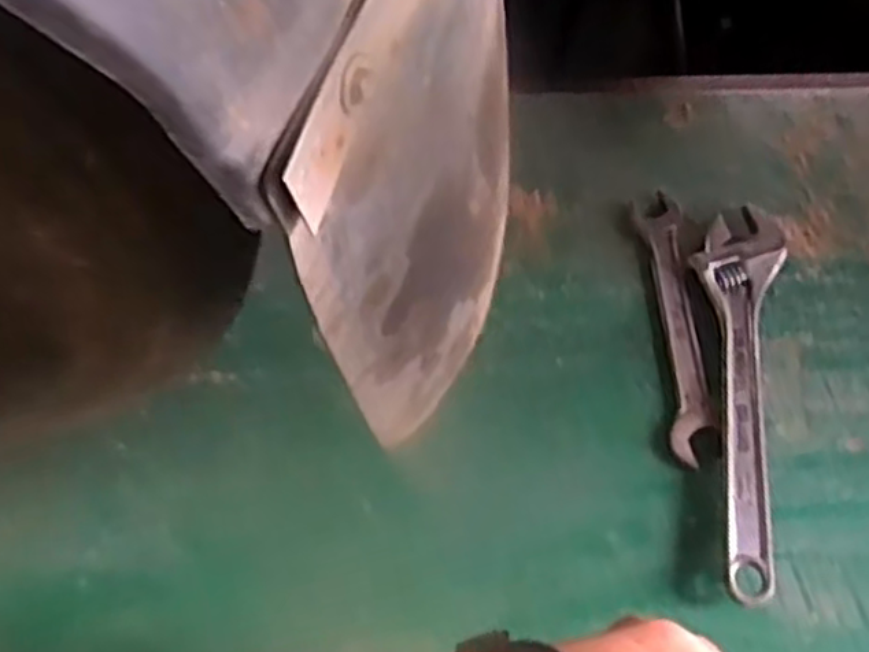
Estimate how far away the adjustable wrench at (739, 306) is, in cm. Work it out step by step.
Edge pixels: (741, 207), (729, 593)
True span parallel to the image plane ≈ 27.5 cm
Span in the image = √((741 - 729)² + (593 - 207)²) = 386 px
Focal length ≈ 930 px
Depth = focal length · true span / span in the image = 930 · 27.5 / 386 = 66.3 cm
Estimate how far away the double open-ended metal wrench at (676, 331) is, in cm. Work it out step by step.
Edge pixels: (653, 199), (699, 467)
True span parallel to the image plane ≈ 20.2 cm
Span in the image = √((699 - 653)² + (467 - 199)²) = 272 px
Depth = focal length · true span / span in the image = 930 · 20.2 / 272 = 69.1 cm
